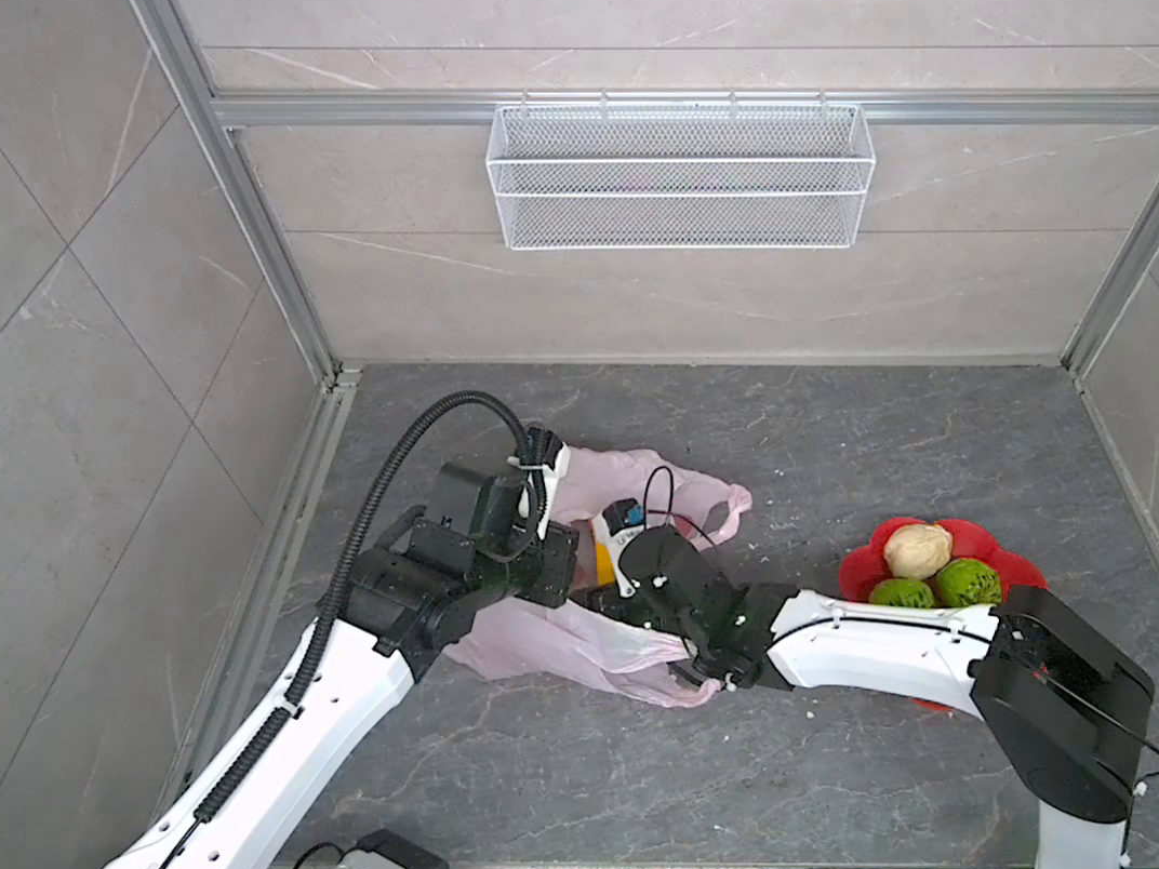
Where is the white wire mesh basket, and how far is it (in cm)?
(549, 190), 95.5 cm
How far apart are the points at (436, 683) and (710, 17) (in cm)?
81.3
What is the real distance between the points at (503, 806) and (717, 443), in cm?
54.6
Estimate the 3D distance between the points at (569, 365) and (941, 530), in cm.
60.2
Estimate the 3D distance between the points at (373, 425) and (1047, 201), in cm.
99.3
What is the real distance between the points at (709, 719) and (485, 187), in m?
0.647
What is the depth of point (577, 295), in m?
1.171
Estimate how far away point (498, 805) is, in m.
0.826
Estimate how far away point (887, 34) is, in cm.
88.4
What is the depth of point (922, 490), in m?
1.086
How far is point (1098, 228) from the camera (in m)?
1.091
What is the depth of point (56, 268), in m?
0.728
